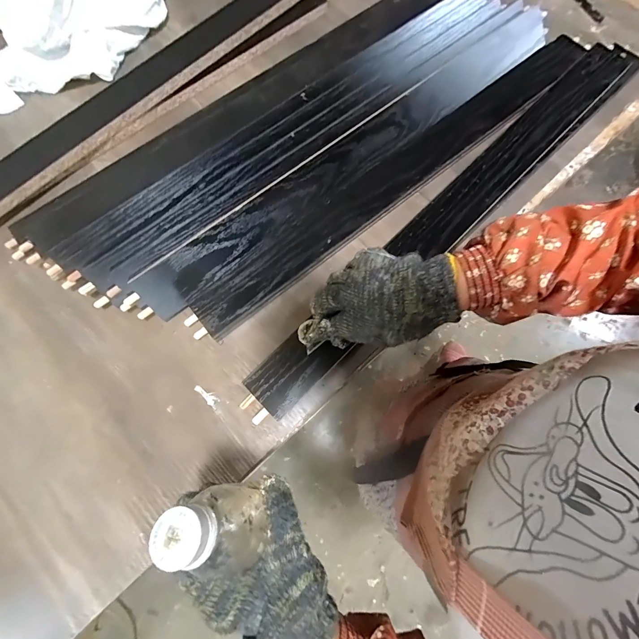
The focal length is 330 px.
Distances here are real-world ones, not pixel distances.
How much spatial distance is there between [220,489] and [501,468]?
18.9cm

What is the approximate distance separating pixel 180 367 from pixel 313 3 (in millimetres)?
579

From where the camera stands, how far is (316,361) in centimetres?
34.5

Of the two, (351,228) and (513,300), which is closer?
(513,300)

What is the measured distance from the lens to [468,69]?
1.460ft

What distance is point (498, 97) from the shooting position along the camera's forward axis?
0.443m

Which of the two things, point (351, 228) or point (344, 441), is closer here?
point (351, 228)

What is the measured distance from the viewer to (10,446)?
0.342m

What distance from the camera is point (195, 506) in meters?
0.190

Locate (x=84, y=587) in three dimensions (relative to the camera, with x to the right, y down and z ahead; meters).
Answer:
(-0.226, 0.259, 0.315)

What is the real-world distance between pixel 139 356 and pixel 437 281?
1.087 ft

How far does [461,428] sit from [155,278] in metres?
0.335

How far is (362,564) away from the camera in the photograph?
3.410 feet

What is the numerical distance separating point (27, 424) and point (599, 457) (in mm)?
498

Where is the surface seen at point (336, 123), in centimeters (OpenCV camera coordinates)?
(2.2, -24.6, 40.8)

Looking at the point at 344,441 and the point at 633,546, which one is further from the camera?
the point at 344,441

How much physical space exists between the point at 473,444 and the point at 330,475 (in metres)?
1.020

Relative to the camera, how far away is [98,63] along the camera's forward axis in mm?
473

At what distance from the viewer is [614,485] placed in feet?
0.552

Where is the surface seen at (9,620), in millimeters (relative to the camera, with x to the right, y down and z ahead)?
(-288, 279, 303)

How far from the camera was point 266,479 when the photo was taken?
26.0 centimetres

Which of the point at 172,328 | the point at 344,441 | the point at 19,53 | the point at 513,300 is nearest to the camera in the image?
the point at 513,300

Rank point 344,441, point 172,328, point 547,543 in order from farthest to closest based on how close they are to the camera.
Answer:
point 344,441, point 172,328, point 547,543
